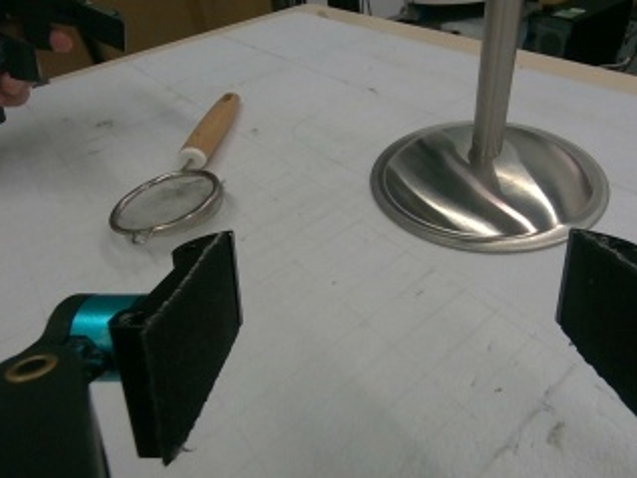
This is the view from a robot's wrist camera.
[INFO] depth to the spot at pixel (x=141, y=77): 521 millimetres
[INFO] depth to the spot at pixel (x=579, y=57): 1456 millimetres
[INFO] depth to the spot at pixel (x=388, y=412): 169 millimetres
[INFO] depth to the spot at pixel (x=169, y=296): 76 millimetres
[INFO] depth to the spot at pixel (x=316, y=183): 299 millimetres
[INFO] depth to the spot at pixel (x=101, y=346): 75 millimetres
